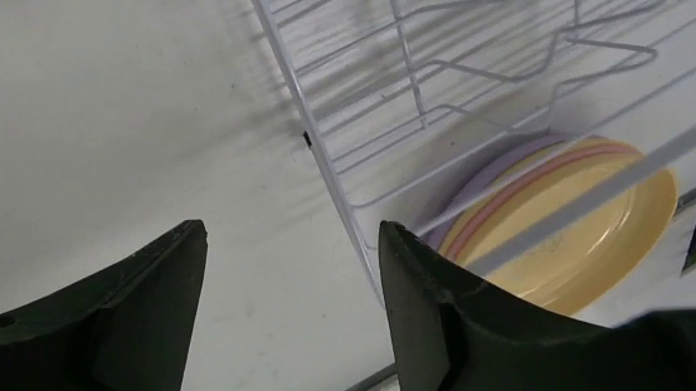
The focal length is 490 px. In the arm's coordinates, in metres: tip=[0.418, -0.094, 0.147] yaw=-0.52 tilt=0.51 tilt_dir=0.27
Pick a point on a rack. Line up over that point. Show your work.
Rack: at (451, 13)
Where the gripper would land: (208, 96)
Gap right in the image ≈ 0.139 m
Gap up in the image ≈ 0.029 m
Image right, in the arm's axes = (cos(yaw), sin(yaw)) = (cos(-0.52), sin(-0.52)) = (0.868, -0.497)
Image up, in the arm's axes = (-sin(yaw), cos(yaw)) = (0.497, 0.868)
Move = gap right · image right + gap up · image up = 0.139 · (0.868, -0.497) + 0.029 · (0.497, 0.868) = (0.135, -0.044) m
Goal = tip + move = (0.418, -0.094) + (0.135, -0.044) = (0.553, -0.138) m
Distance to move = √(0.135² + (-0.044)²) = 0.142 m
Lined up to begin with (within 0.02 m)? 0.142 ≥ 0.02, so no
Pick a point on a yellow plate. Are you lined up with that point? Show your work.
Yellow plate: at (574, 267)
Where the gripper would land: (208, 96)
Gap right in the image ≈ 0.301 m
Gap up in the image ≈ -0.202 m
Image right, in the arm's axes = (cos(yaw), sin(yaw)) = (cos(-0.52), sin(-0.52)) = (0.868, -0.497)
Image up, in the arm's axes = (-sin(yaw), cos(yaw)) = (0.497, 0.868)
Move = gap right · image right + gap up · image up = 0.301 · (0.868, -0.497) + (-0.202) · (0.497, 0.868) = (0.161, -0.325) m
Goal = tip + move = (0.418, -0.094) + (0.161, -0.325) = (0.579, -0.419) m
Distance to move = √(0.161² + (-0.325)²) = 0.363 m
Lined up (within 0.02 m)? 0.363 ≥ 0.02, so no
